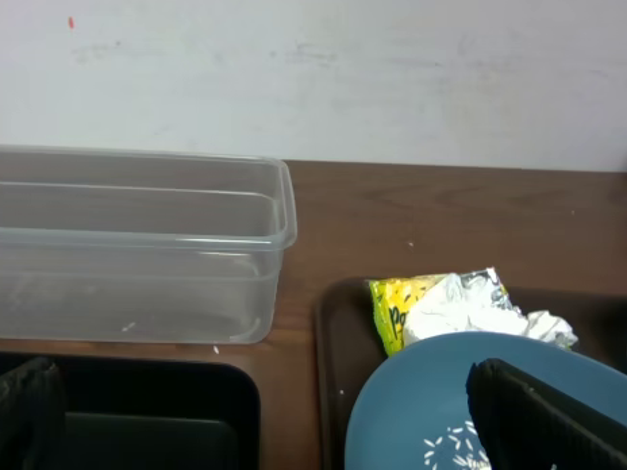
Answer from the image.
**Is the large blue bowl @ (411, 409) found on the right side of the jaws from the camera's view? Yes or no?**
Yes.

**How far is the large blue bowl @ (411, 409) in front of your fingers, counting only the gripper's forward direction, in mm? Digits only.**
113

